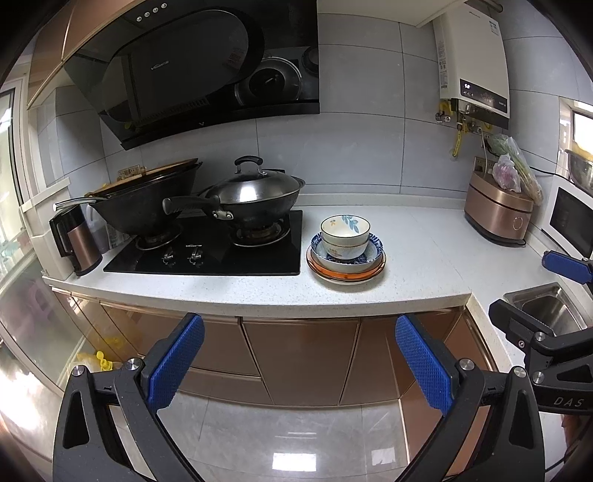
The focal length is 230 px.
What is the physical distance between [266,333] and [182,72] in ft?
2.673

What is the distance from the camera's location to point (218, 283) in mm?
620

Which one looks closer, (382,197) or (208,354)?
(208,354)

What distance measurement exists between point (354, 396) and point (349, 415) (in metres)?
0.209

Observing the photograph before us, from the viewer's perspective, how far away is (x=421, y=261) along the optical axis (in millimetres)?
648

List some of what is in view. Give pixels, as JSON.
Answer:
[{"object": "kettle", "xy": [75, 241]}, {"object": "copper rice cooker", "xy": [497, 211]}]

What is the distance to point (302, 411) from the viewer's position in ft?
3.346

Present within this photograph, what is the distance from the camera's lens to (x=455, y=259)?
0.639 meters

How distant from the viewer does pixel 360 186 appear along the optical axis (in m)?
1.012

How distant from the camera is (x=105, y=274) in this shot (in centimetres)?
66.8

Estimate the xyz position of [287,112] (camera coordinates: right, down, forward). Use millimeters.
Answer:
(-39, -558, 806)

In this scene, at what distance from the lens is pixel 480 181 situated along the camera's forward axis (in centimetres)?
71.3

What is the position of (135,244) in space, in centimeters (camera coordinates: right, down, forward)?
(-74.2, -2.6, 86.0)

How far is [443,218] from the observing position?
0.909m

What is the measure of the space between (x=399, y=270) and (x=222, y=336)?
57.2 cm

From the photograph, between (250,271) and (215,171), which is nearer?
(250,271)

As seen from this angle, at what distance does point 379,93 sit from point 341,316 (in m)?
0.908
